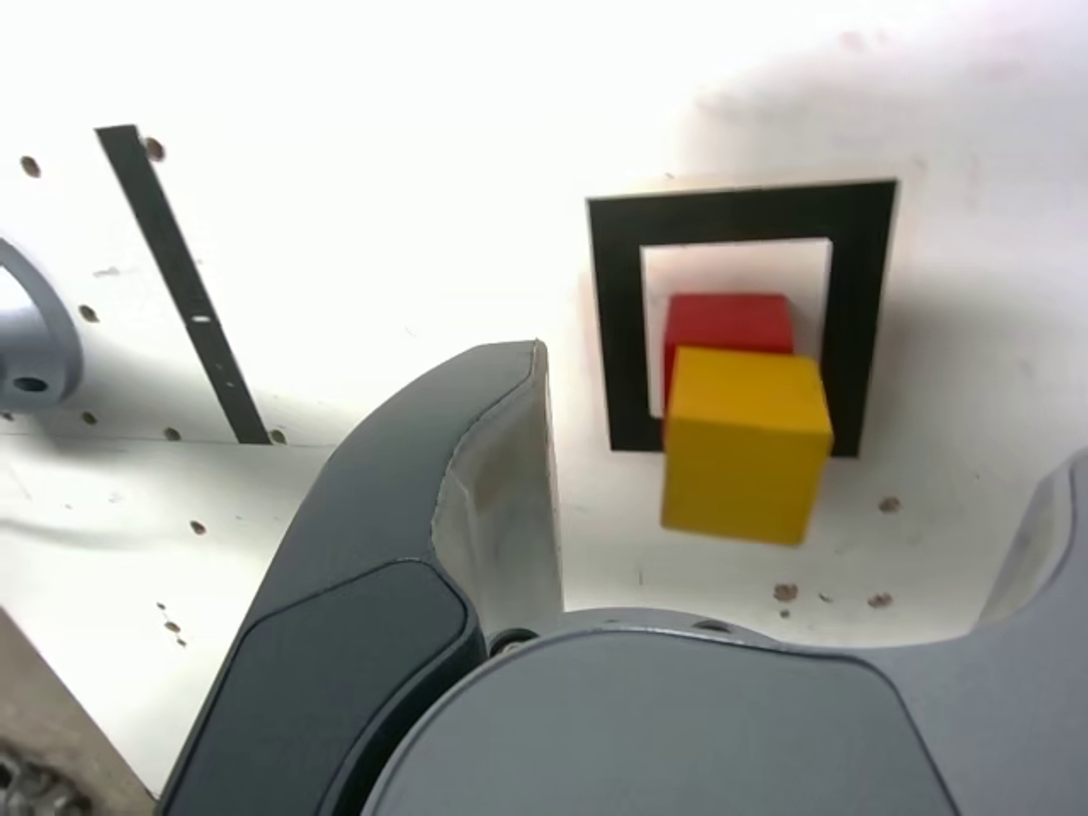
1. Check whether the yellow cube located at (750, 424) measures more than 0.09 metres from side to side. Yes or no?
no
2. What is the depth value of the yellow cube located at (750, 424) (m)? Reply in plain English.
Somewhere near 0.171 metres.
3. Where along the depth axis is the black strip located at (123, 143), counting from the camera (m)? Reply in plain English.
It's 0.257 metres away.
